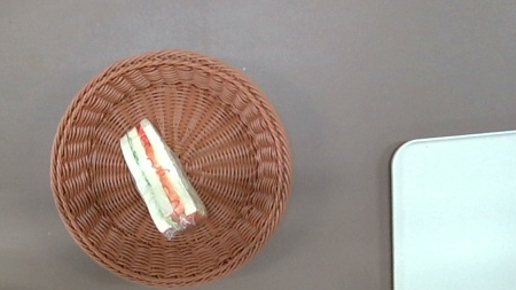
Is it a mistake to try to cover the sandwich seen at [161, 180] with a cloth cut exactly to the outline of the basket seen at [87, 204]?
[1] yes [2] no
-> [2] no
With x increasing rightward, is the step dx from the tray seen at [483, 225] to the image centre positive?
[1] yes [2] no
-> [2] no
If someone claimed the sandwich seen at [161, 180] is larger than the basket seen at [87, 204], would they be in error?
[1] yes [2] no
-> [1] yes
